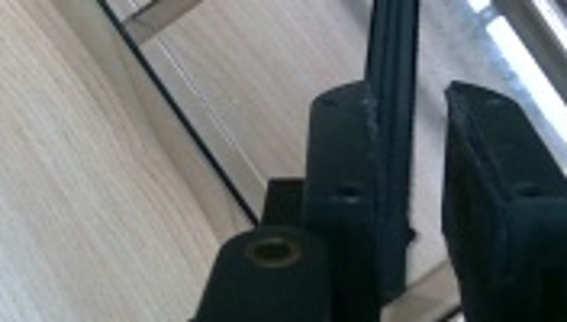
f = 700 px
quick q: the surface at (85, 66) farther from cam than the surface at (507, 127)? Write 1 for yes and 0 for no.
1
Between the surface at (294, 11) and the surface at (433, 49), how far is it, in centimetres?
4.3
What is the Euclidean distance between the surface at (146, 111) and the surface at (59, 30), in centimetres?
3.5
